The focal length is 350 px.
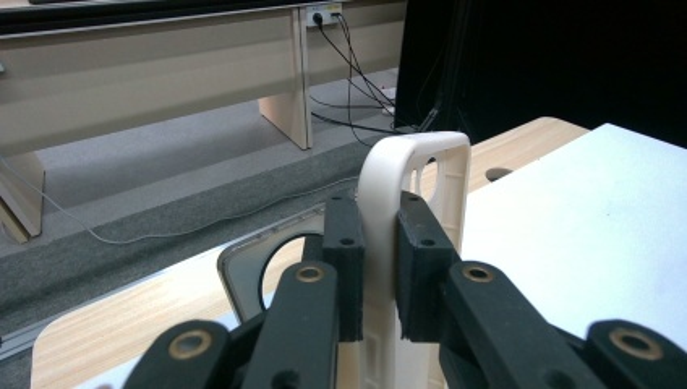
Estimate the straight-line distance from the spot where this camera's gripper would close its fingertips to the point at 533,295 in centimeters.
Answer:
27.0

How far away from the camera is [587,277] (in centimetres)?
33.0

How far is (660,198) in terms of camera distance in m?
0.423

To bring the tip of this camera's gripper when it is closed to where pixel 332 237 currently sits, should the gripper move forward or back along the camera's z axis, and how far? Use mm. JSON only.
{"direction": "back", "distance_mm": 32}

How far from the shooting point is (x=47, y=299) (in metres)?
1.151

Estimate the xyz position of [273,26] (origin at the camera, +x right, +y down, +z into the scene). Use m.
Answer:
(-0.287, -0.689, 1.435)

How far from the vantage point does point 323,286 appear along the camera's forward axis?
0.068m

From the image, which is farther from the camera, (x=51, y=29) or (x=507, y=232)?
(x=51, y=29)

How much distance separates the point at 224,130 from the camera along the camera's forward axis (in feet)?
6.746

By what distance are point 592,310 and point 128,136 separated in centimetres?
229.7

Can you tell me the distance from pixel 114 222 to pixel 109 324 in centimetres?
132.6

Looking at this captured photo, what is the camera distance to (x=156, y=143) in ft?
6.391

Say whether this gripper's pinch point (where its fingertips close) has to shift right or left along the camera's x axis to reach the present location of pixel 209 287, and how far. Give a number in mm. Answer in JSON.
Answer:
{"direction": "left", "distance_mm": 143}

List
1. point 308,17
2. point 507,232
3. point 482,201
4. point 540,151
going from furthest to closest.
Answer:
point 308,17 → point 540,151 → point 482,201 → point 507,232

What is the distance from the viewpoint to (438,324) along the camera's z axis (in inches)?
3.12

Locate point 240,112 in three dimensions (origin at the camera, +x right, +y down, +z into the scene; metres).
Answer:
(-0.652, -0.523, 2.235)

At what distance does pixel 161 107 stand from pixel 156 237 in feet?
1.683

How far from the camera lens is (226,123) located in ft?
6.952

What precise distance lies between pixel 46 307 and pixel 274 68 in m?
1.204

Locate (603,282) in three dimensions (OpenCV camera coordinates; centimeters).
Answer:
(24.3, 8.2, 32.5)

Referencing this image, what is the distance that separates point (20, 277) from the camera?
122.2 cm

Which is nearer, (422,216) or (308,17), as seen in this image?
(422,216)

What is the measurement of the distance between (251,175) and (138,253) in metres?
0.585

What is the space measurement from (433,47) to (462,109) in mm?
282

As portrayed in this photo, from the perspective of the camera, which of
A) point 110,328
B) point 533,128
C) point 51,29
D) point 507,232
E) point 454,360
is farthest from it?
point 51,29

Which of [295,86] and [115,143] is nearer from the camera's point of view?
[295,86]

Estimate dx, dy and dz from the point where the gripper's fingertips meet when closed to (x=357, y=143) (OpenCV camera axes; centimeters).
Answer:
(6.7, -28.4, 178.1)
